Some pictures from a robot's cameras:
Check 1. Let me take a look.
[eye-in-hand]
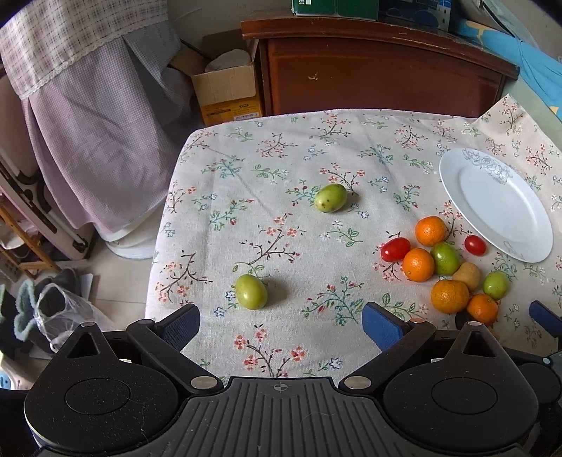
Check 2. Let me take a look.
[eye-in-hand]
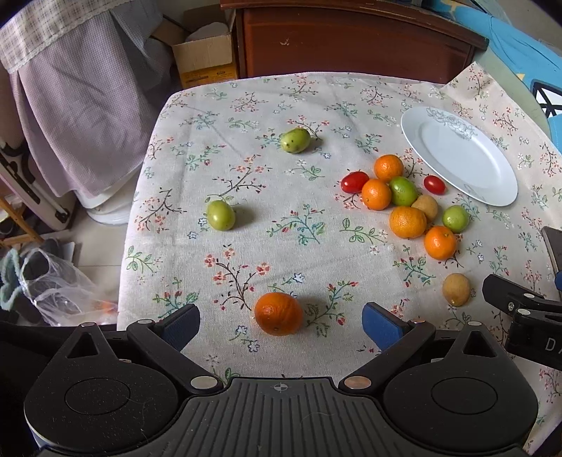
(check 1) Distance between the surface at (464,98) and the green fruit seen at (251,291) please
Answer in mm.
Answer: About 480 millimetres.
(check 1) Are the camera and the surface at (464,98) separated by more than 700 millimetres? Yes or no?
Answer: No.
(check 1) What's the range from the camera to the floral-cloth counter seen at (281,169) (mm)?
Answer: About 311 millimetres.
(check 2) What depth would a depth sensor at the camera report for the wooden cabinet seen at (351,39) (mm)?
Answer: About 324 millimetres.
